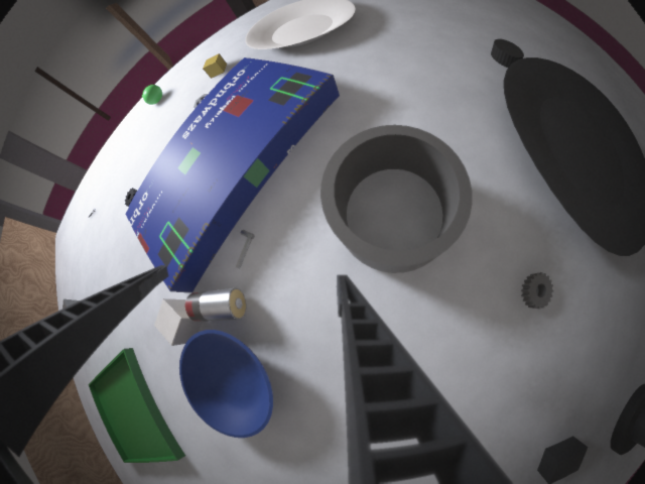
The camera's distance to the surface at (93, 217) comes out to 0.319 meters.
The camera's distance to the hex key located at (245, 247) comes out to 0.202 meters.
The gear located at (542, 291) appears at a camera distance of 0.129 meters.
